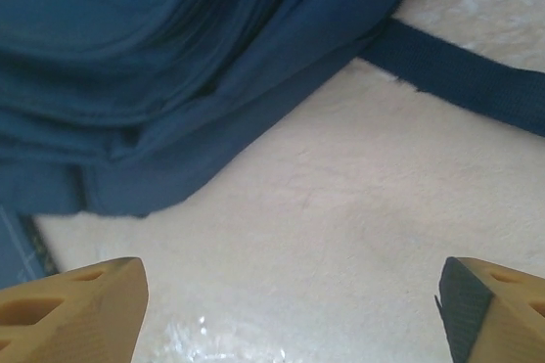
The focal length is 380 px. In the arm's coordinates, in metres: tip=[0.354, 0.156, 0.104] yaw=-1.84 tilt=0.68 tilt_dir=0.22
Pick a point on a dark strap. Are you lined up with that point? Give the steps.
Dark strap: at (490, 85)
Spot straight below the gripper: (368, 239)
Error right in the picture ≈ 0.054 m
Error up in the picture ≈ 0.066 m
Picture right, in the arm's axes = (cos(yaw), sin(yaw)) = (cos(-1.84), sin(-1.84)) = (-0.266, -0.964)
Picture up, in the arm's axes = (-sin(yaw), cos(yaw)) = (0.964, -0.266)
Move = error right * picture right + error up * picture up = 0.054 * (-0.266, -0.964) + 0.066 * (0.964, -0.266) = (0.049, -0.070) m
New position = tip + move = (0.354, 0.156) + (0.049, -0.070) = (0.403, 0.086) m
Distance to move = sqrt(0.049^2 + (-0.070)^2) = 0.085 m
Lined up (within 0.02 m)? 0.085 >= 0.02, so no
